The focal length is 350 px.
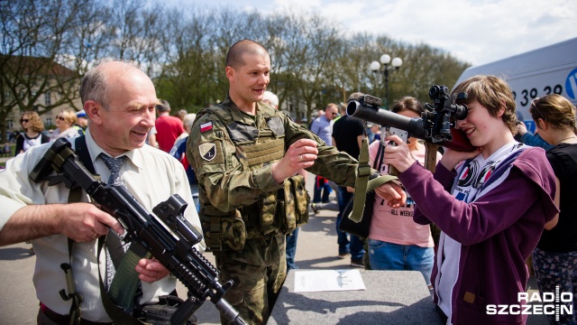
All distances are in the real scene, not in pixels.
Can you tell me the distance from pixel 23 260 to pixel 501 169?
637 centimetres

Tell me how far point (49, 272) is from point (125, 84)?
0.90m

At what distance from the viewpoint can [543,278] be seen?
2.85 m

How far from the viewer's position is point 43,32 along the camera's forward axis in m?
20.0

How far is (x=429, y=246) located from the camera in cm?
283

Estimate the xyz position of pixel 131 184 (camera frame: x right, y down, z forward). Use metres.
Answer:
(-0.78, 0.11, 1.73)

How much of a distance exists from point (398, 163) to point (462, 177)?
0.57 meters

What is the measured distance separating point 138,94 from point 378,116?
113 cm

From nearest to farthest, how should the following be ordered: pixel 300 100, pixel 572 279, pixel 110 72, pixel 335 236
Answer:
1. pixel 110 72
2. pixel 572 279
3. pixel 335 236
4. pixel 300 100

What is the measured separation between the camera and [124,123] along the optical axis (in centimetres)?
167

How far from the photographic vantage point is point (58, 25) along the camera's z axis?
66.9 ft

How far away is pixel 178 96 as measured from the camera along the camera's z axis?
28.9 meters

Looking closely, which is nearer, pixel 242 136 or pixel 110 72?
pixel 110 72

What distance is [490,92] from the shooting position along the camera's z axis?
5.45 feet

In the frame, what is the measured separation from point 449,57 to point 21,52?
38793mm

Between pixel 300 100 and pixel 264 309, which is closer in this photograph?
pixel 264 309

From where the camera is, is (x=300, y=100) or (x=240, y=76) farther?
(x=300, y=100)

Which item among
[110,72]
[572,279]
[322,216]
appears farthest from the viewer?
[322,216]

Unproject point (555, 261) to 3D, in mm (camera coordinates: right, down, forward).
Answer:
(2108, 779, 2770)

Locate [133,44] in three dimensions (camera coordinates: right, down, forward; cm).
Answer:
(-1111, -846, 2523)

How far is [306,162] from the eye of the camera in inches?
65.3

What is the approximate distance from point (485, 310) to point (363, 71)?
3341 centimetres

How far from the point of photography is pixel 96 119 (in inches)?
66.1
